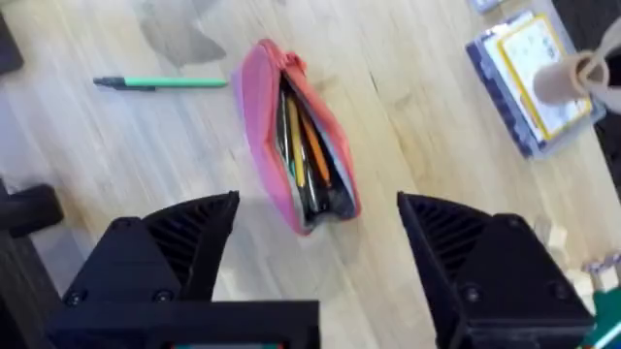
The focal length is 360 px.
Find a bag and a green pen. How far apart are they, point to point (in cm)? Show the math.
Bag: pixel (294, 131), depth ≈ 42.3 cm
Green pen: pixel (134, 83), depth ≈ 41.4 cm
Gap in the image plane ≈ 19.4 cm
Depth gap = 42.3 - 41.4 = 0.9 cm
Total distance = √(gap in the image plane² + depth gap²) = √(19.4² + 0.9²) = 19.4 cm
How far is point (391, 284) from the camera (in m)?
0.49
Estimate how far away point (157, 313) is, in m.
0.10
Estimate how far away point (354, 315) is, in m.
0.48
